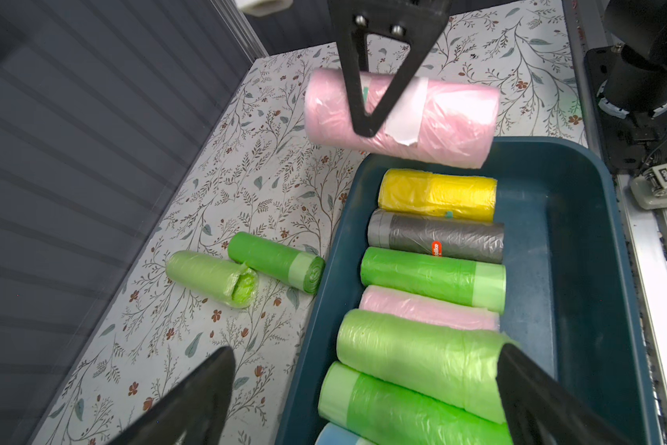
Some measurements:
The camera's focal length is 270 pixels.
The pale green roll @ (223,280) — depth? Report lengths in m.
Roughly 0.345m from the viewpoint.
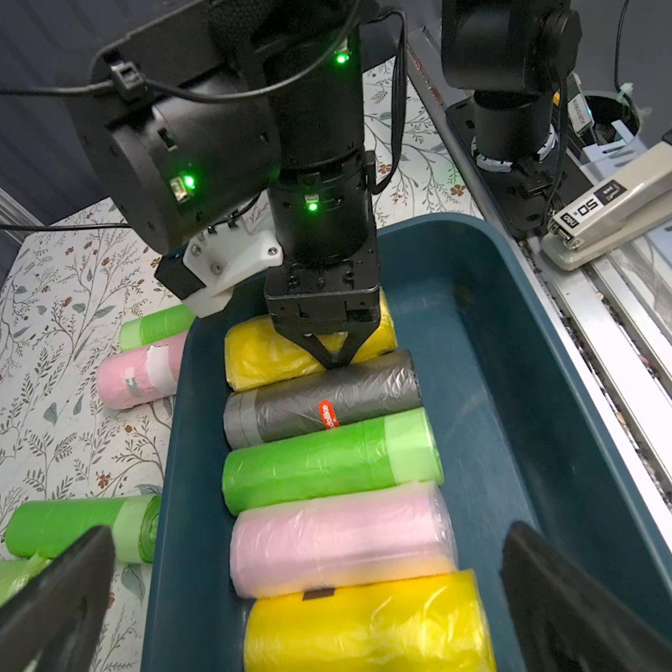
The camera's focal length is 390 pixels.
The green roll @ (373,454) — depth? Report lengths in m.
Roughly 0.242m from the viewpoint.
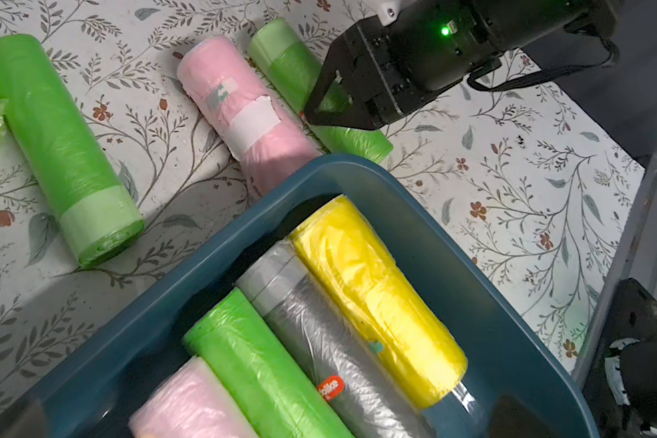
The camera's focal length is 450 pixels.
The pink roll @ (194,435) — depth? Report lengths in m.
Roughly 0.217m from the viewpoint.
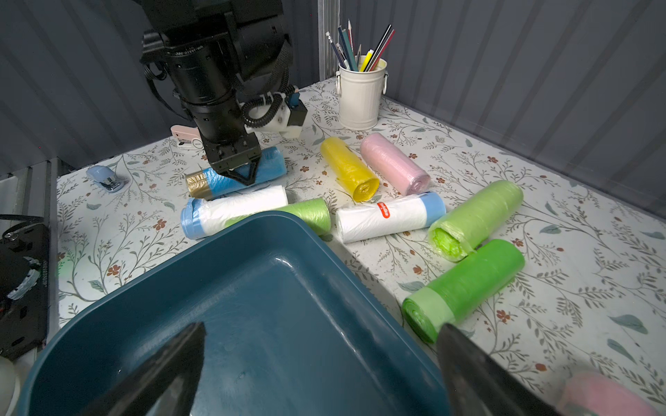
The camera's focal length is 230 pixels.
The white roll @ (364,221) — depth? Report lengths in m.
Roughly 0.305m from the viewpoint.
